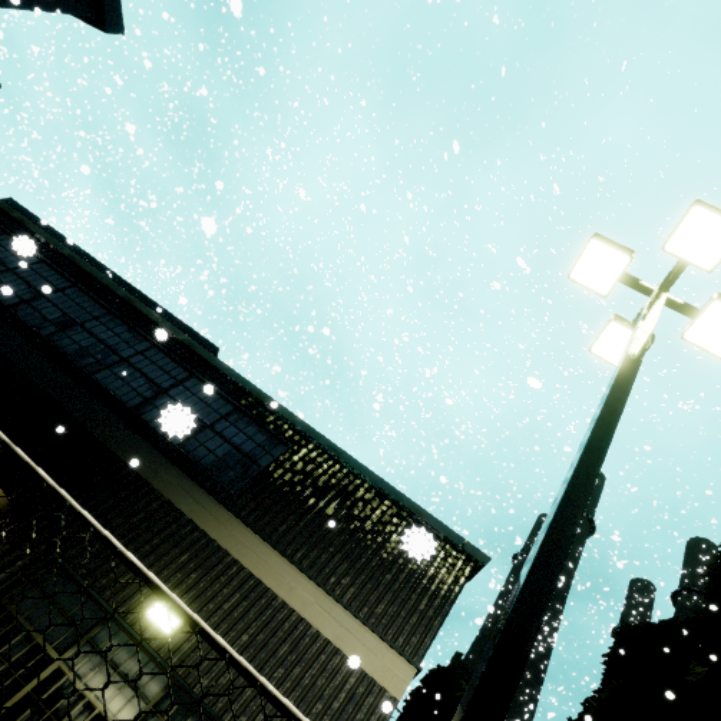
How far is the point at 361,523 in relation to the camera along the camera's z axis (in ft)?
25.4

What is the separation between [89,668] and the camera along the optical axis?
18.6 feet

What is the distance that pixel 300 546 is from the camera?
722 cm

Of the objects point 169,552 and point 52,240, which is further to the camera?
point 52,240

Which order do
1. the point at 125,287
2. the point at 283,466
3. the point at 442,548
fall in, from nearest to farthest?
the point at 442,548, the point at 283,466, the point at 125,287

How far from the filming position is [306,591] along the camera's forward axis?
6.70m

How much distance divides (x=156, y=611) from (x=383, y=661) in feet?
10.4

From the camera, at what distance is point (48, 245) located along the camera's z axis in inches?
464

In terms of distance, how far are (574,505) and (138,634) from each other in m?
5.86

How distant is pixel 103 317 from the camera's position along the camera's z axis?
1053 centimetres

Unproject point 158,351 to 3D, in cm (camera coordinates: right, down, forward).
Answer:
(-425, -13, 1008)

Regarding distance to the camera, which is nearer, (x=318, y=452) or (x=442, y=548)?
(x=442, y=548)

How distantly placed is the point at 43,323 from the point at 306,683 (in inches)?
343

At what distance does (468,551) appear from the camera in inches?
298

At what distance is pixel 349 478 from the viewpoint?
840 cm

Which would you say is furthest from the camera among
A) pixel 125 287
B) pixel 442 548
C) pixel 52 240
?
pixel 125 287

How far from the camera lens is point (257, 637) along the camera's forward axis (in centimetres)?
612

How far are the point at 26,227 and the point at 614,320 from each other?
13230 millimetres

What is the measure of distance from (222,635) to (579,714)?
55.9ft

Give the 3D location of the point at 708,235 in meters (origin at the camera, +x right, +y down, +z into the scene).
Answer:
(4.39, -1.55, 5.63)

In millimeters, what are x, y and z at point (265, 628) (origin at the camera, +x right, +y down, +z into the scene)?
(-1318, 3768, 6221)

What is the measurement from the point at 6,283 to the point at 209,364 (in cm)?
495
